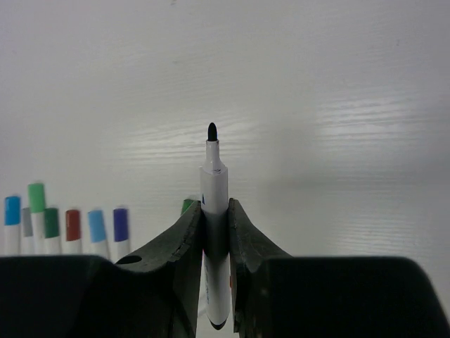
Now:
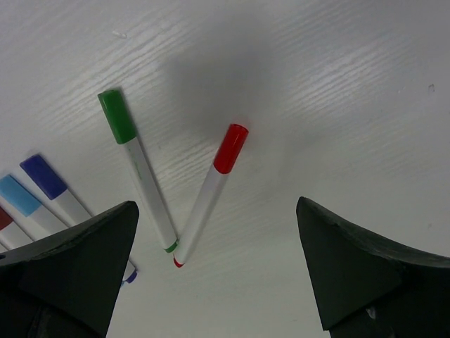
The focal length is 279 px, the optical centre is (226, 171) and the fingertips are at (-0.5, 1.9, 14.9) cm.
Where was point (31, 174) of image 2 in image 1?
[115, 219]
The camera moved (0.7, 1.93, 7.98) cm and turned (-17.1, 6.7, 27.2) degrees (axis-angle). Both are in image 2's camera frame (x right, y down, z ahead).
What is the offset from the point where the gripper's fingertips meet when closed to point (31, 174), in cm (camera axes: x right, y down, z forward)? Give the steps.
Same point in image 1: (115, 219)
Lens distortion: small
Corrected for the turn = (115, 219) rotated by (17.1, -6.7, -27.2) degrees = (97, 192)
Parallax in x = 97 − 31 = 66 px
Pixels from centre = 97 − 226 = -129 px
Depth = (focal length × move right − pixels from centre × move ahead) ÷ parallax = (279 × 0.7 − (-129) × 7.98) ÷ 66 = (195.3 − (-1029.42)) ÷ 66 = 1224.72 ÷ 66 = 18.6 cm
Right of the camera ≈ -13.2 cm
Down from the camera ≈ 0.3 cm
From the fingertips = (right, down, depth) − fingertips = (-13.2, 0.3, 18.6) − (-0.5, 1.9, 14.9) = (-12.7, -1.6, 3.7) cm
Would closing now pinch that exact spot? no
